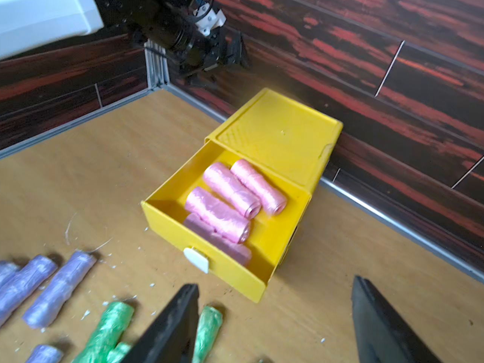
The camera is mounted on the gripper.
1. From the camera's view, which of right or left makes the statement 'the green plastic roll at (101, 336) lies to the ___ of the pink roll at (231, 225)' true?
A: right
B: left
B
2. If the gripper moves left in the camera's view, relative to the pink roll at (231, 225) is it heading toward it or away from it?
A: toward it
B: away from it
A
3. From the camera's view, which way, right or left, would the gripper need to slide to meet the green plastic roll at (101, 336)?
A: right
B: left
B
